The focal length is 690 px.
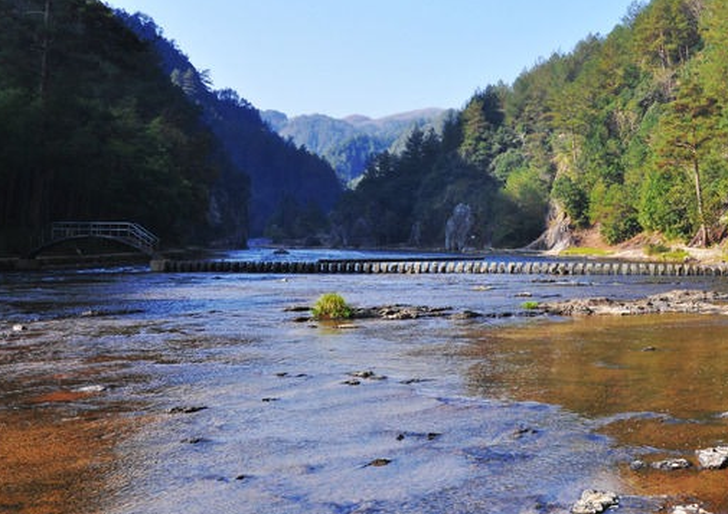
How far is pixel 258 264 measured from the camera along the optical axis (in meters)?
52.4

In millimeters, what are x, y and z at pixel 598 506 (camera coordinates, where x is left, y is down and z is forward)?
(-1821, 1933, 5205)

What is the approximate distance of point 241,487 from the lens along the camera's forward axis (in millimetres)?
6090

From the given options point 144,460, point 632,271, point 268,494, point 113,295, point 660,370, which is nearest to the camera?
point 268,494

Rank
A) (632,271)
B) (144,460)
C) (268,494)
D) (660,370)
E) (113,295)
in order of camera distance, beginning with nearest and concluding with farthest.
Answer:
1. (268,494)
2. (144,460)
3. (660,370)
4. (113,295)
5. (632,271)

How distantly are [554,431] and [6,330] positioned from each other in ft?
50.8

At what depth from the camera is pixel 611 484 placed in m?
5.85

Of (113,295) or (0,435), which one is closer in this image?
(0,435)

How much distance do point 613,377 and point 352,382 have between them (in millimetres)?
4206

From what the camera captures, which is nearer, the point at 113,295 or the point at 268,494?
the point at 268,494

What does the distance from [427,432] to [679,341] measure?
30.4ft

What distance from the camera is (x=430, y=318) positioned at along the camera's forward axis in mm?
20977

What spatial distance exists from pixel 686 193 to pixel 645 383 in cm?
6908

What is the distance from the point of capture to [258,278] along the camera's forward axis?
4396 cm

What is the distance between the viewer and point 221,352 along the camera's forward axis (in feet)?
48.5

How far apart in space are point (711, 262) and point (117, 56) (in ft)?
176

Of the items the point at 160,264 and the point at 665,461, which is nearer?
the point at 665,461

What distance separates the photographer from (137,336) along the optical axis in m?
17.6

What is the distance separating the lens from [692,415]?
8.19 m

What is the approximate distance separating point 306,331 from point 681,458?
12328mm

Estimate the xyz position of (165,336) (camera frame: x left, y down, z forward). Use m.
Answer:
(4.90, 1.97, 17.53)

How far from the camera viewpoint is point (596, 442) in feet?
23.5

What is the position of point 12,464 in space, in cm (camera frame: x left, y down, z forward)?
(337, 200, 693)
